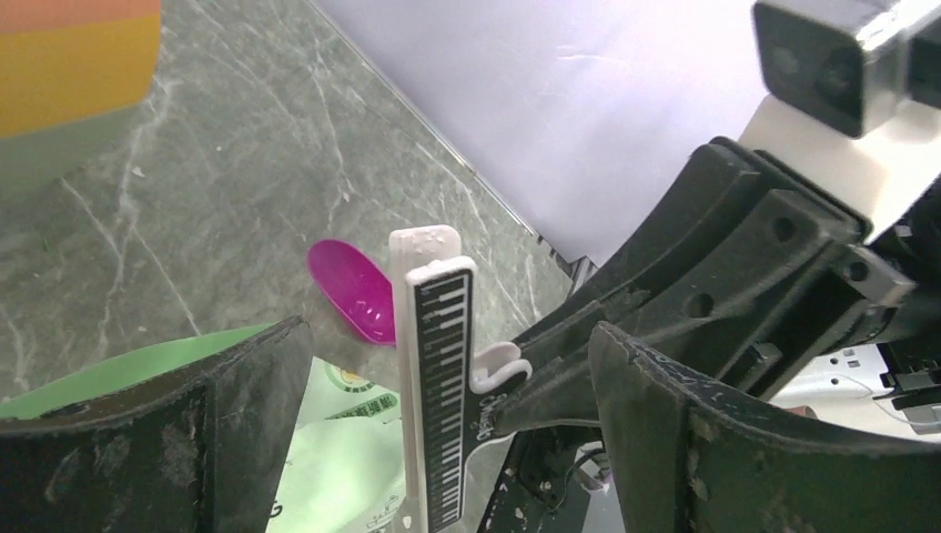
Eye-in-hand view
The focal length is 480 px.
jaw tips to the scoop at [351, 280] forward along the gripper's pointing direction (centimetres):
19.3
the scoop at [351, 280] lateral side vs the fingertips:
left
